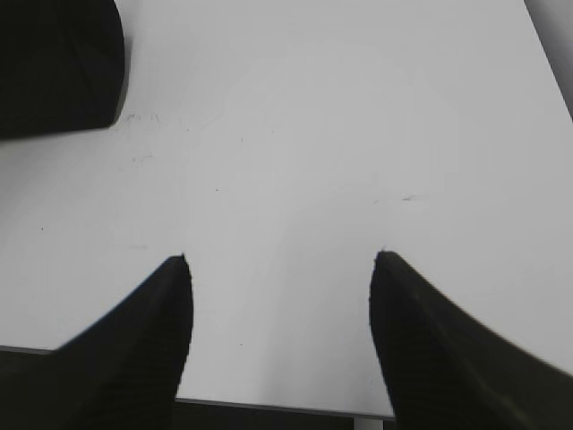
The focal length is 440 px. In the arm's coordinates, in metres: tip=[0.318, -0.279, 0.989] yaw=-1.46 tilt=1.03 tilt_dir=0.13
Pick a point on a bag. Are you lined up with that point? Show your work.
Bag: pixel (54, 63)
Where the gripper would land if lowered straight down: (286, 414)
Offset right in the picture: about -0.198 m
Offset up in the picture: about 0.272 m
Picture right, in the arm's axes = (cos(yaw), sin(yaw)) = (cos(-1.46), sin(-1.46)) = (0.111, -0.994)
Picture up, in the arm's axes = (-sin(yaw), cos(yaw)) = (0.994, 0.111)
Move = offset right * picture right + offset up * picture up = -0.198 * (0.111, -0.994) + 0.272 * (0.994, 0.111) = (0.248, 0.227) m
New position = tip + move = (0.318, -0.279) + (0.248, 0.227) = (0.566, -0.052) m
Distance to move = sqrt(0.248^2 + 0.227^2) = 0.336 m
Lined up (within 0.02 m)? 0.336 >= 0.02, so no
